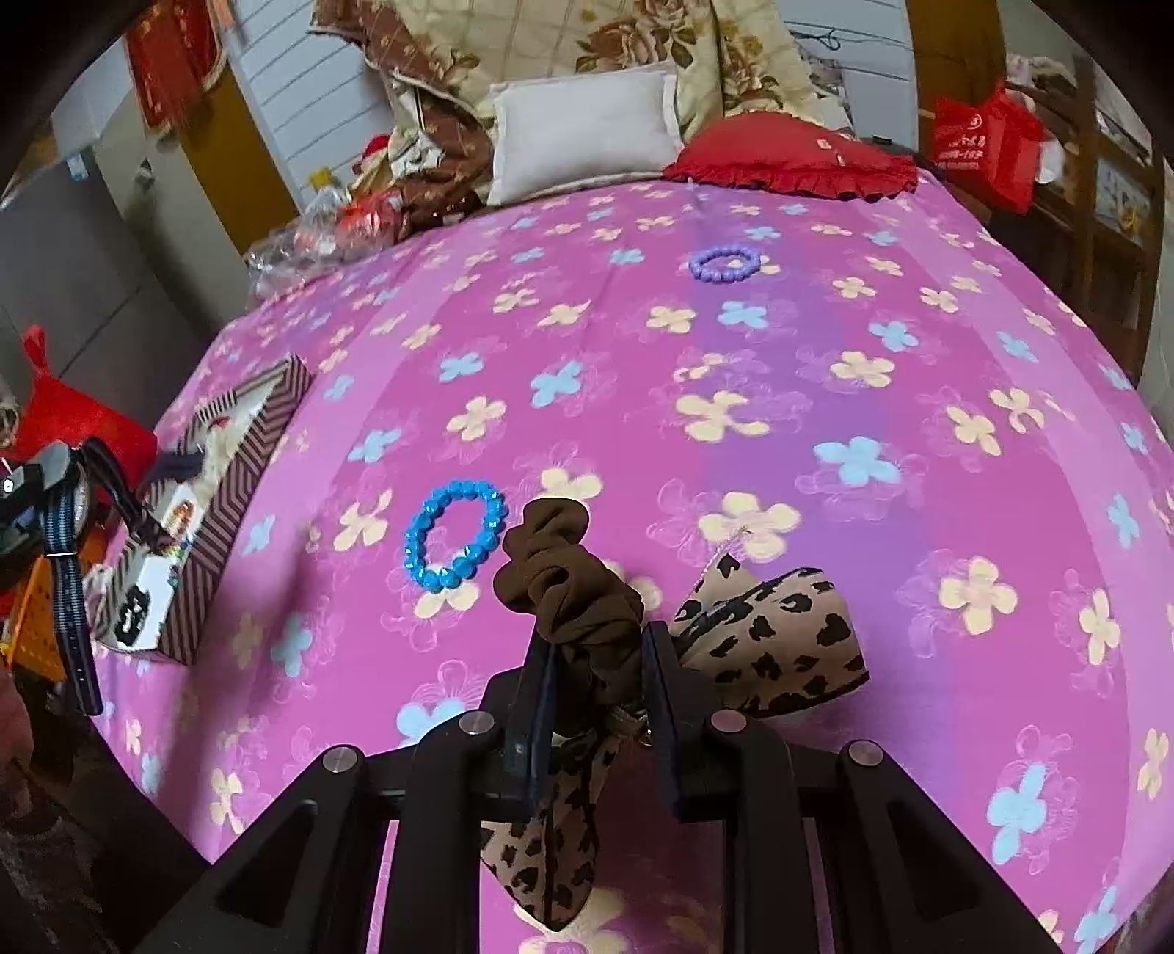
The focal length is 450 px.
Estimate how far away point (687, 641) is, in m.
0.12
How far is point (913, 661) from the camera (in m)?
0.14
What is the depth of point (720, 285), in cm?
32.1
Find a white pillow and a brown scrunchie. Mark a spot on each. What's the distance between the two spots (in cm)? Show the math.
White pillow: pixel (585, 130), depth ≈ 65.6 cm
Brown scrunchie: pixel (585, 610), depth ≈ 11.1 cm
Gap in the image plane ≈ 80.4 cm
Depth gap = 65.6 - 11.1 = 54.5 cm
Total distance = sqrt(gap in the image plane^2 + depth gap^2) = sqrt(80.4^2 + 54.5^2) = 97.1 cm
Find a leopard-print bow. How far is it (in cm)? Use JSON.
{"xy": [776, 643], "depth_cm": 10.6}
